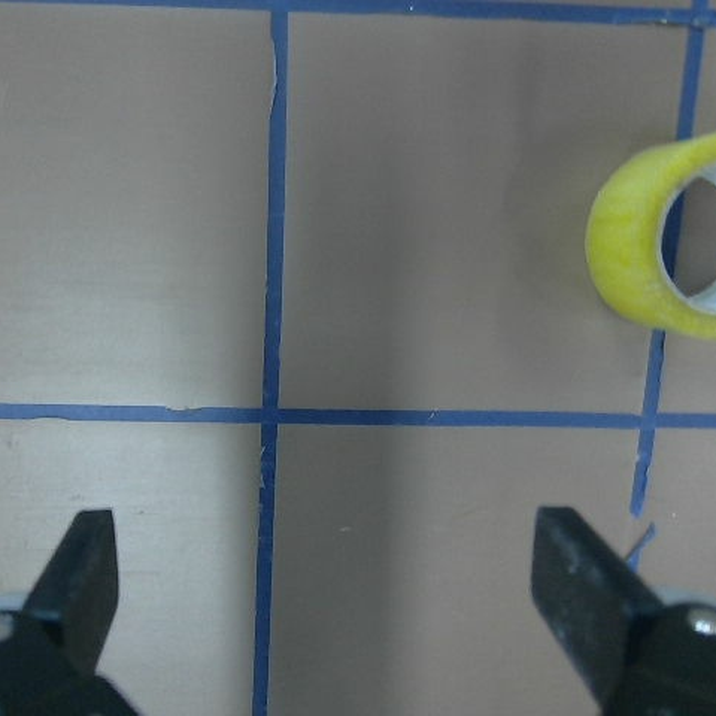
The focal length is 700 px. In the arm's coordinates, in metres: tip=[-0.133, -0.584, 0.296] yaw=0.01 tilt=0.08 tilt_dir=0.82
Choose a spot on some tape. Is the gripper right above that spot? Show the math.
Tape: at (634, 202)
Going straight down, the gripper lands at: (279, 353)
Offset right in the image ≈ 0.194 m
Offset up in the image ≈ 0.085 m
Image right, in the arm's axes = (cos(yaw), sin(yaw)) = (cos(0.01), sin(0.01)) = (1.000, 0.010)
Image up, in the arm's axes = (-sin(yaw), cos(yaw)) = (-0.010, 1.000)
Move = offset right · image right + offset up · image up = 0.194 · (1.000, 0.010) + 0.085 · (-0.010, 1.000) = (0.193, 0.087) m
Target = tip + move = (-0.133, -0.584) + (0.193, 0.087) = (0.060, -0.497) m
Length of the move = √(0.193² + 0.087²) = 0.212 m
Lined up (within 0.02 m)? 0.212 ≥ 0.02, so no
